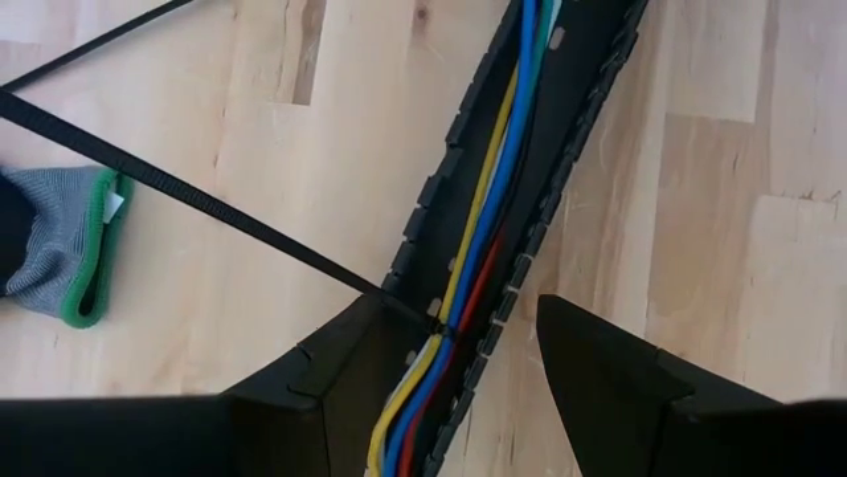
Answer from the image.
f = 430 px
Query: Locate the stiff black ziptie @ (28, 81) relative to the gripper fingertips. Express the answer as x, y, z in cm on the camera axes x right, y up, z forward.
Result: (-22.2, 10.5, 11.6)
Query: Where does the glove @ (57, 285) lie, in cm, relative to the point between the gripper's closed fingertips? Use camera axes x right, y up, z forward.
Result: (-18.6, -0.1, 9.2)
